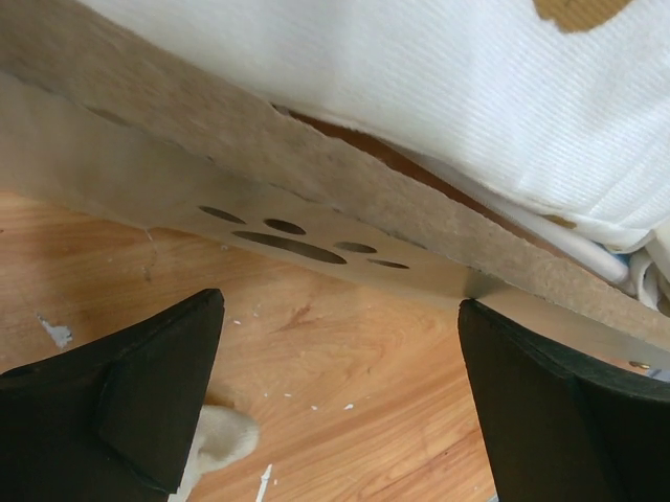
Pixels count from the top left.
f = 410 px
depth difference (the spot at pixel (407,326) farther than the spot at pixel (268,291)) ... 6.1 cm
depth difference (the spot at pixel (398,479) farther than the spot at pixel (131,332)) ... 18.6 cm
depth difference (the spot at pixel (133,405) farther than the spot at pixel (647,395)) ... 2.3 cm
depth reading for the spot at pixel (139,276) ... 19.0 cm
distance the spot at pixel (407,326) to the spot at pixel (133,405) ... 22.1 cm
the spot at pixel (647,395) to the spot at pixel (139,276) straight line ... 19.0 cm
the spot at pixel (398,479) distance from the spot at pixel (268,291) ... 17.2 cm
